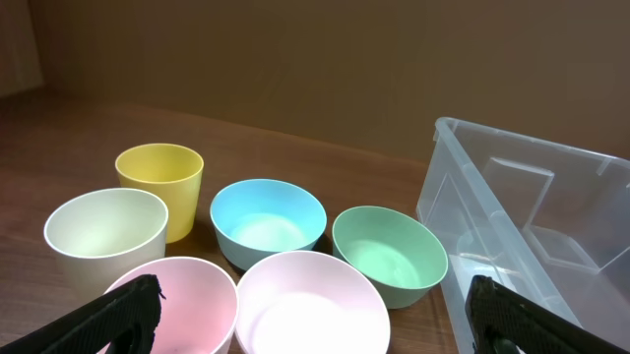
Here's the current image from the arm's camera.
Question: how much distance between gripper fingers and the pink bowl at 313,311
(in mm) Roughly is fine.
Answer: That's about 204 mm.

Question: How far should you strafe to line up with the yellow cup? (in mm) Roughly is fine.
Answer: Looks like 165 mm left.

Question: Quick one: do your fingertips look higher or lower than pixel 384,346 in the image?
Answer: The fingertips are higher in the image.

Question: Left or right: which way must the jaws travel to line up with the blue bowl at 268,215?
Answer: Left, judging by the image.

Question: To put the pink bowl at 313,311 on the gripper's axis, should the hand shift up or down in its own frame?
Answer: For pointing at the pink bowl at 313,311, the required vertical shift in the gripper frame is down.

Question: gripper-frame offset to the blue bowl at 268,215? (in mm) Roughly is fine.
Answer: Go 58 mm left, 140 mm down and 257 mm forward.

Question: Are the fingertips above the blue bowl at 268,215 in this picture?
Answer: No.

